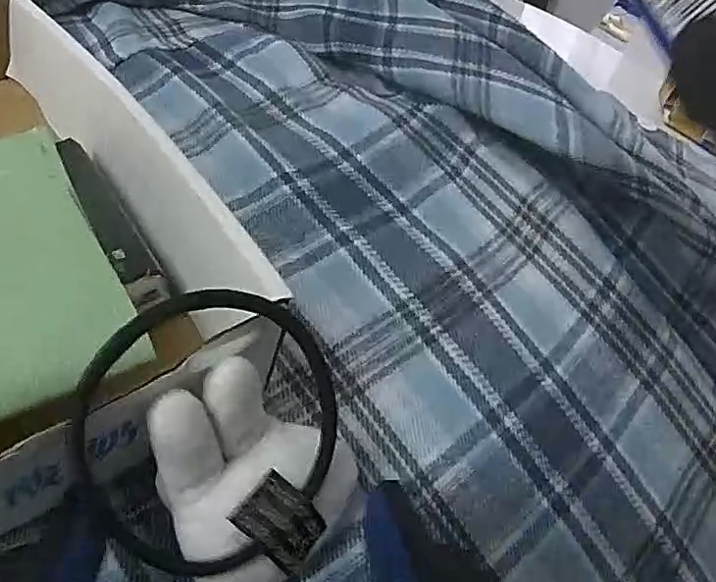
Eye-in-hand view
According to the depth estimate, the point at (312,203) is 8.0 in from the camera.
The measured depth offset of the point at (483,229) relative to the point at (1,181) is 2.9 in.
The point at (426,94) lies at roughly 9.6 in from the camera.
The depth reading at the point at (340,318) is 6.9 in.
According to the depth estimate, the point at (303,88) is 9.6 in from the camera.
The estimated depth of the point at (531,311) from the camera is 7.8 in.
